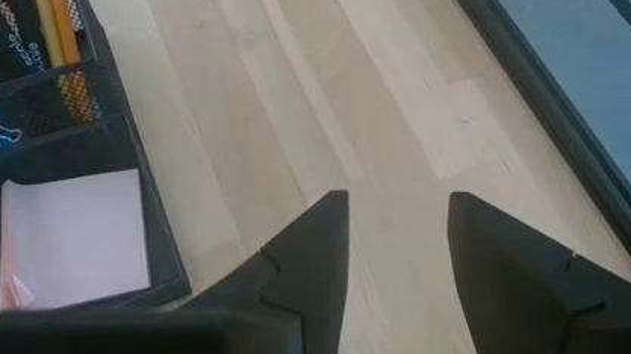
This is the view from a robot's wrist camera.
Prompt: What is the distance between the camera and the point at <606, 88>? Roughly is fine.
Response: approx. 136 cm

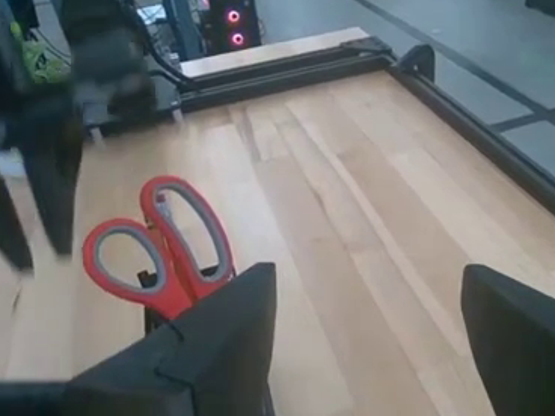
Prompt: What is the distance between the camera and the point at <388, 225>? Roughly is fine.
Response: approx. 44 cm

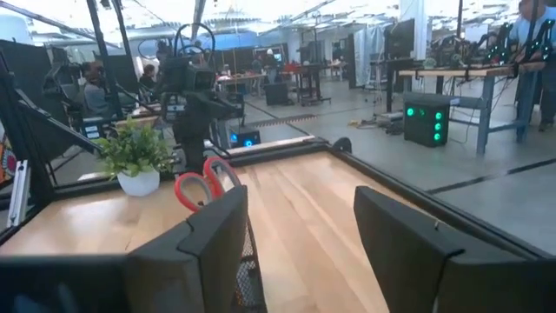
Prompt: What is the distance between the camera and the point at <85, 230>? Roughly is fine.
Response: approx. 51 cm

